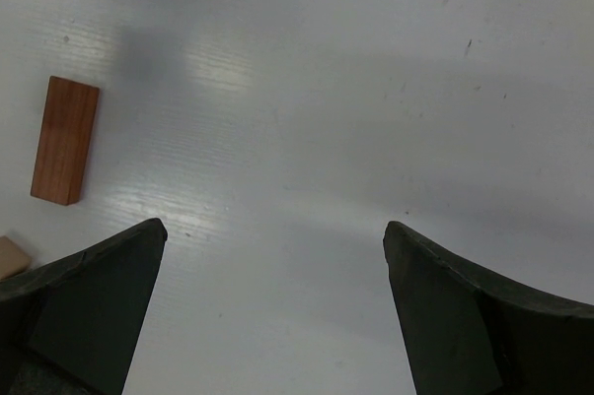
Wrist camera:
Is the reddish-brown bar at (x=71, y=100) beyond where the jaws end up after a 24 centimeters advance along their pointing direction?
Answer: No
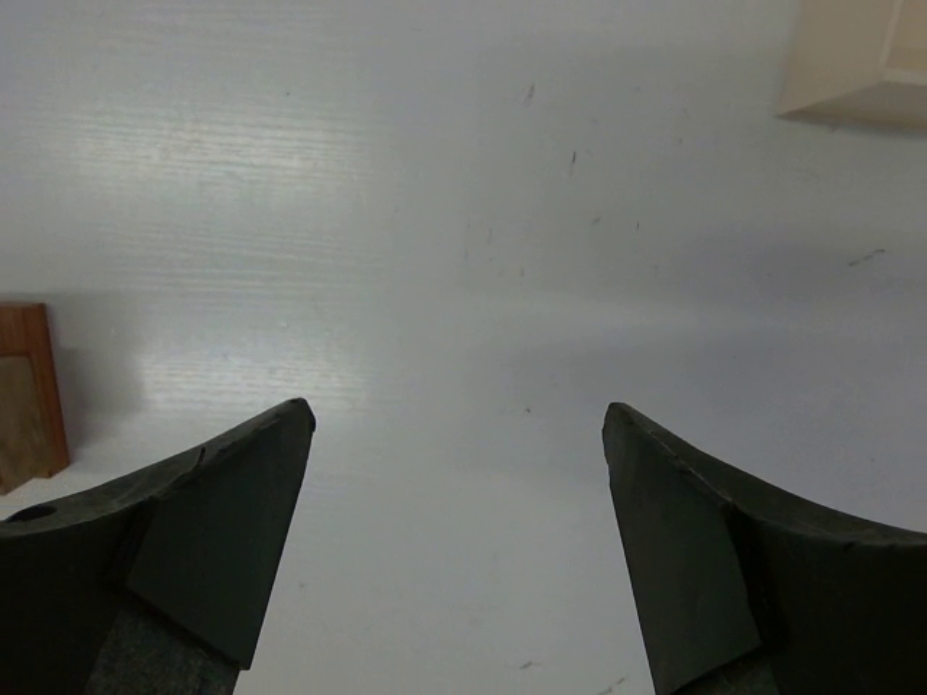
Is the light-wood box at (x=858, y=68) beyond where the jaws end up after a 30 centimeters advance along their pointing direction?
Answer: No
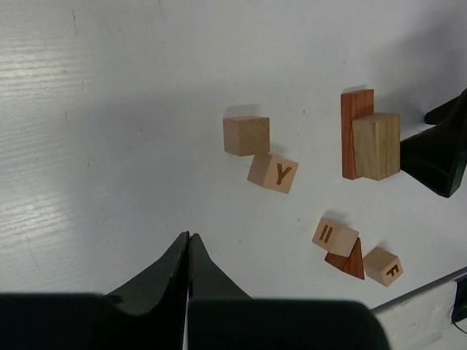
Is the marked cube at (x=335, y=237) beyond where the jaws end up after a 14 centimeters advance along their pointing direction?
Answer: No
